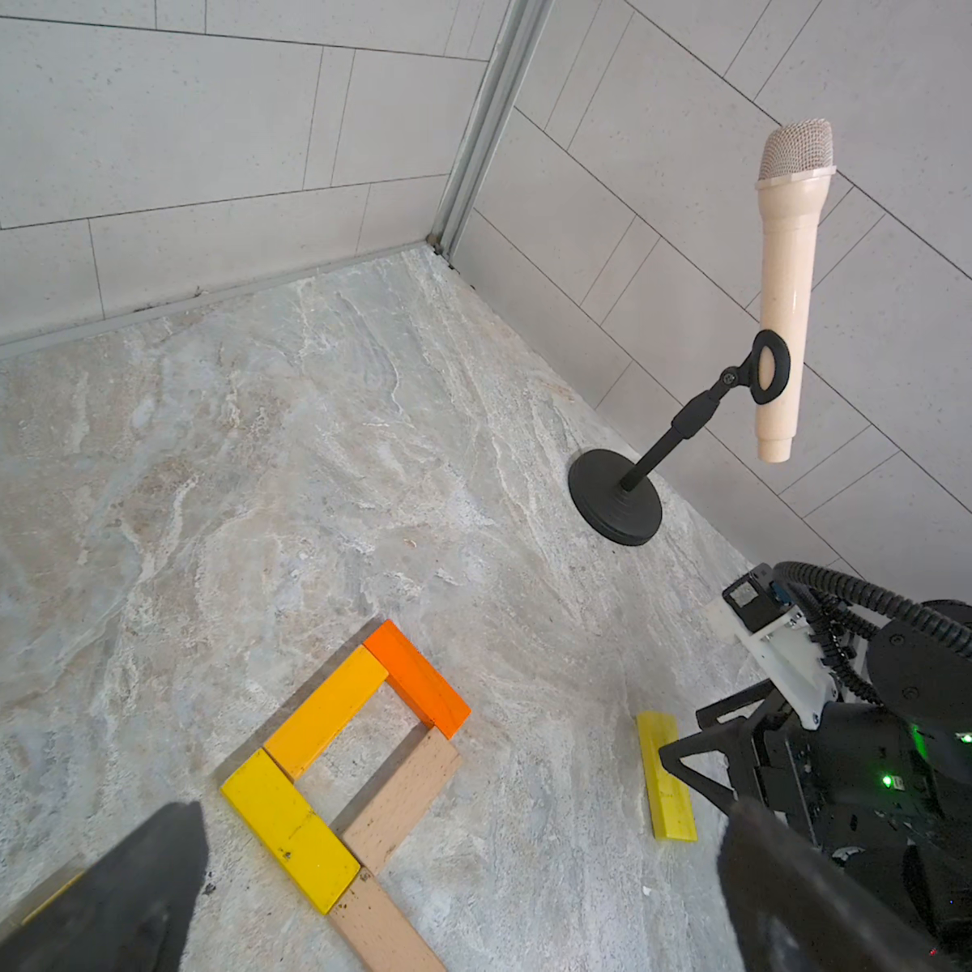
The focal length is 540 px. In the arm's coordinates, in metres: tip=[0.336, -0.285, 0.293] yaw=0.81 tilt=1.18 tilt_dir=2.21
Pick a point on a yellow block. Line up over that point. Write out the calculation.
Yellow block: pixel (298, 838)
Going straight down, the gripper lands at: (274, 925)
Error right in the image ≈ 0.005 m
Error up in the image ≈ 0.038 m
Image right, in the arm's axes = (cos(yaw), sin(yaw)) = (cos(0.81), sin(0.81)) = (0.689, 0.724)
Image up, in the arm's axes = (-sin(yaw), cos(yaw)) = (-0.724, 0.689)
Move = error right × image right + error up × image up = 0.005 × (0.689, 0.724) + 0.038 × (-0.724, 0.689) = (-0.024, 0.030) m
Target = tip + move = (0.336, -0.285) + (-0.024, 0.030) = (0.312, -0.255) m
Length of the move = √((-0.024)² + 0.030²) = 0.038 m
Lined up before the move (within 0.02 m)? 0.038 ≥ 0.02, so no
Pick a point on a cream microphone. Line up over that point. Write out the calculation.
Cream microphone: pixel (800, 159)
Going straight down, the gripper lands at: (274, 925)
Error right in the image ≈ 0.231 m
Error up in the image ≈ 0.382 m
Image right, in the arm's axes = (cos(yaw), sin(yaw)) = (cos(0.81), sin(0.81)) = (0.689, 0.724)
Image up, in the arm's axes = (-sin(yaw), cos(yaw)) = (-0.724, 0.689)
Move = error right × image right + error up × image up = 0.231 × (0.689, 0.724) + 0.382 × (-0.724, 0.689) = (-0.117, 0.430) m
Target = tip + move = (0.336, -0.285) + (-0.117, 0.430) = (0.219, 0.145) m
Length of the move = √((-0.117)² + 0.430²) = 0.446 m
Lined up before the move (within 0.02 m)? 0.446 ≥ 0.02, so no
